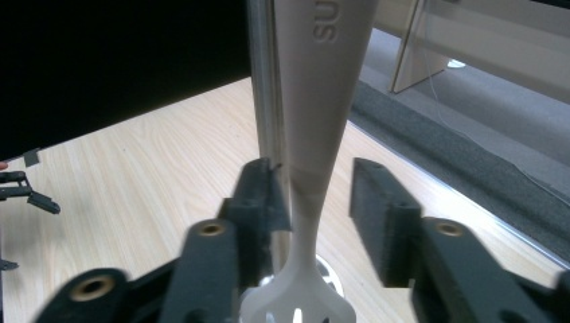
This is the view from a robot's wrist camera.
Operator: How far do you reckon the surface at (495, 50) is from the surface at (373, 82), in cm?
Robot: 73.5 centimeters
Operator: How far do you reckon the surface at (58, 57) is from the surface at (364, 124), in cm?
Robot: 142.7 centimeters
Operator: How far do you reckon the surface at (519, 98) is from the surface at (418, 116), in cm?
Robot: 71.1 centimeters
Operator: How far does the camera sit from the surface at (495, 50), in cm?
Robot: The depth is 133.6 centimeters.
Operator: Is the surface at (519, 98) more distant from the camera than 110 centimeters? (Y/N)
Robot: Y
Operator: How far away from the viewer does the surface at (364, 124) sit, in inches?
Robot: Approximately 66.2 inches.
